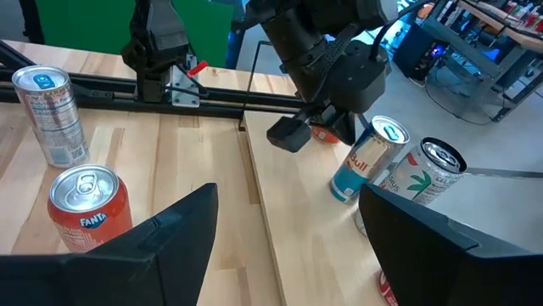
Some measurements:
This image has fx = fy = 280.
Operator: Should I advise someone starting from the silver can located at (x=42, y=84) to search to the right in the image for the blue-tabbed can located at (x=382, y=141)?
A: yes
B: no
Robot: A
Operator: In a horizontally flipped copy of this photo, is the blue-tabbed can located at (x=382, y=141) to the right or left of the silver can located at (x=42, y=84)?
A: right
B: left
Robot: B
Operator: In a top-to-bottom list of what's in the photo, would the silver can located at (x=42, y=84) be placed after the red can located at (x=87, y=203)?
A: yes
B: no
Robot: B
